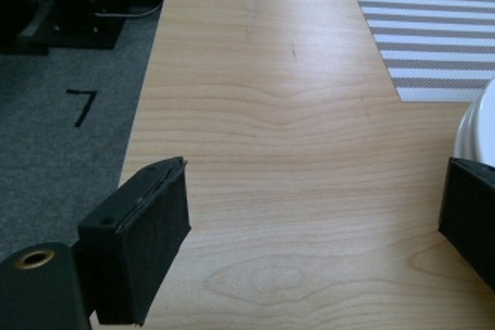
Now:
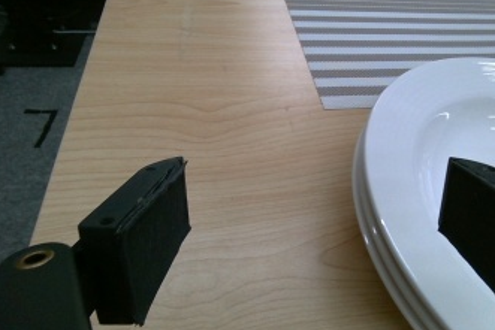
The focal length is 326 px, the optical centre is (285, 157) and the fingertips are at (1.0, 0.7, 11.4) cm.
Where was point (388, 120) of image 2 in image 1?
out of view
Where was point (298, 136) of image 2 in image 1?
[376, 128]
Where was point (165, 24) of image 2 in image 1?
[229, 5]
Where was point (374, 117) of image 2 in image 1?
[483, 110]
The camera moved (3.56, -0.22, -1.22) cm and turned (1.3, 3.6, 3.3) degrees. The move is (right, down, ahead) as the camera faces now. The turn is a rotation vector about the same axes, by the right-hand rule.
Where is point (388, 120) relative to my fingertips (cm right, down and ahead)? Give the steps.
Same point in image 1: out of view, so can't triangulate
Depth by eye ≈ 17.2 cm
Right of the camera = (x − centre x) × depth ÷ focal length = (388 − 285) × 17.2 ÷ 326 = 5.4 cm
Down from the camera = (y − centre y) × depth ÷ focal length = (120 − 157) × 17.2 ÷ 326 = -2.0 cm
Offset = (right, down, depth) − fingertips = (5.4, -2.0, 17.2) − (1.0, 0.7, 11.4) = (4.4, -2.7, 5.8) cm
Between the fingers? no
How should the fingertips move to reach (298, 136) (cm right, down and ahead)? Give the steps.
Same point in image 1: (376, 128)
Lens distortion: small
Without the rotation = (376, 128) rotated by (-1.3, -3.6, -3.3) degrees = (353, 131)
Parallax in x = 353 − 298 = 55 px
Pixels from centre = 353 − 285 = 68 px
Depth = (focal length × move right − pixels from centre × move ahead) ÷ parallax = (326 × 3.56 − 68 × (-1.22)) ÷ 55 = (1160.56 − (-82.96)) ÷ 55 = 1243.52 ÷ 55 = 22.6 cm
Right of the camera = (x − centre x) × depth ÷ focal length = (298 − 285) × 22.6 ÷ 326 = 0.9 cm
Down from the camera = (y − centre y) × depth ÷ focal length = (136 − 157) × 22.6 ÷ 326 = -1.5 cm
Offset = (right, down, depth) − fingertips = (0.9, -1.5, 22.6) − (1.0, 0.7, 11.4) = (-0.1, -2.2, 11.2) cm
Between the fingers? no
